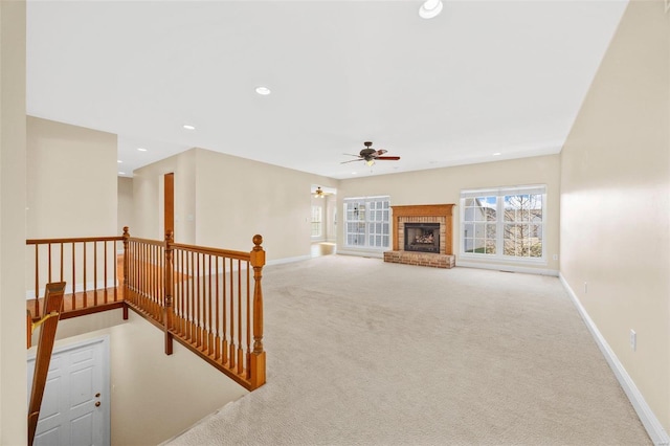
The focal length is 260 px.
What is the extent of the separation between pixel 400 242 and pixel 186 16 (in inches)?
273

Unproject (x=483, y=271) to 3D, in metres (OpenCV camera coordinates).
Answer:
(3.52, 1.16, 6.15)

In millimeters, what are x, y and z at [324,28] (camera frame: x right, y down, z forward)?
(-86, -1512, 2018)

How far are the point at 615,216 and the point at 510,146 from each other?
11.6ft

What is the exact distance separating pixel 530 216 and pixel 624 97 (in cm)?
480

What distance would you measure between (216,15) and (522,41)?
8.01ft

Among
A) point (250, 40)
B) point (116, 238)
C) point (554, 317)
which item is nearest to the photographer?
point (250, 40)

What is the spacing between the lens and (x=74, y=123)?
3963 millimetres

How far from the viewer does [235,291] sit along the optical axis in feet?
14.3

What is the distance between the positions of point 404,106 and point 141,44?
279 cm

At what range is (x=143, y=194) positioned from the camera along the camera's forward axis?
7.16 m

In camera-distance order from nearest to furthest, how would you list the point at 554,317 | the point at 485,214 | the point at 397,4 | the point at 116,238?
the point at 397,4, the point at 554,317, the point at 116,238, the point at 485,214

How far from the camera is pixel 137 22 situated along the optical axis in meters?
1.96

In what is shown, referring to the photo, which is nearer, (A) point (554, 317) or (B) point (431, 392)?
(B) point (431, 392)

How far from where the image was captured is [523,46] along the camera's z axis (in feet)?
7.25

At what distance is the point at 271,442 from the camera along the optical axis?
4.82 ft

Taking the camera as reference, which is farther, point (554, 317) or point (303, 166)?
point (303, 166)

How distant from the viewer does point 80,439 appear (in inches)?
145

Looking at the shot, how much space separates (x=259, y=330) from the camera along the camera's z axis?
1934 mm

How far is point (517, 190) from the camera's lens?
20.2ft

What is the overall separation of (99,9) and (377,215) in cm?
755

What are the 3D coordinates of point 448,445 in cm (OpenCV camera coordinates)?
(63, 123, 144)
